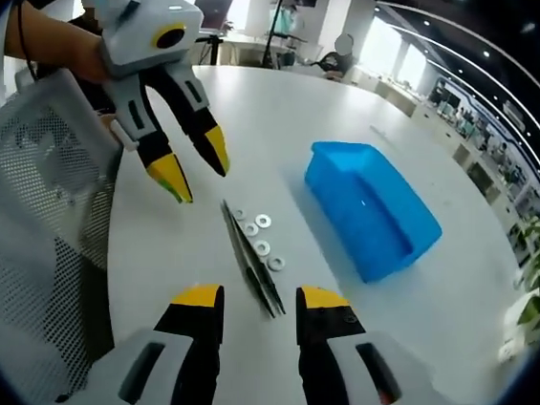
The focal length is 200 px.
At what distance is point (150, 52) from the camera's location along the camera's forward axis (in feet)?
0.32

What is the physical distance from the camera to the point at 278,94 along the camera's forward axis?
0.48 metres

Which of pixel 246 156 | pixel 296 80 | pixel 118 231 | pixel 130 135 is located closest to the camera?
pixel 130 135

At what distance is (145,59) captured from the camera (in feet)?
0.34

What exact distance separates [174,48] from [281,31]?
1896 mm

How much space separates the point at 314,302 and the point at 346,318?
1.8 cm

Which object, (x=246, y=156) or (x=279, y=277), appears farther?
(x=246, y=156)

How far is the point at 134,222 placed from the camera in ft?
0.54

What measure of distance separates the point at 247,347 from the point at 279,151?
250 millimetres

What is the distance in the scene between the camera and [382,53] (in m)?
3.05

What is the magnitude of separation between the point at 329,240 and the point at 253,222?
0.08m

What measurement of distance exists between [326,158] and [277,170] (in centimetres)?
7.2

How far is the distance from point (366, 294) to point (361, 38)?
4638 mm

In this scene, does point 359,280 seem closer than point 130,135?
No

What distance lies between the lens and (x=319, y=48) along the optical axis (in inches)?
100.58

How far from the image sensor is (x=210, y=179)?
224 millimetres

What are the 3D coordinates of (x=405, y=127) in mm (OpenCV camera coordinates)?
(553, -297, 643)

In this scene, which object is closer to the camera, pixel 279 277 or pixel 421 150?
pixel 279 277

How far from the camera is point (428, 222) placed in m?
0.20

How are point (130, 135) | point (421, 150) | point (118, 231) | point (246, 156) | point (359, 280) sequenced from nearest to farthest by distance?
point (130, 135) → point (118, 231) → point (359, 280) → point (246, 156) → point (421, 150)

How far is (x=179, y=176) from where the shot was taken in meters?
0.15

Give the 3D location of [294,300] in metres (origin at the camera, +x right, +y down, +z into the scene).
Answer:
(0.021, 0.082, 0.155)

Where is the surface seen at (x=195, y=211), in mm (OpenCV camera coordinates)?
(-73, 9, 190)
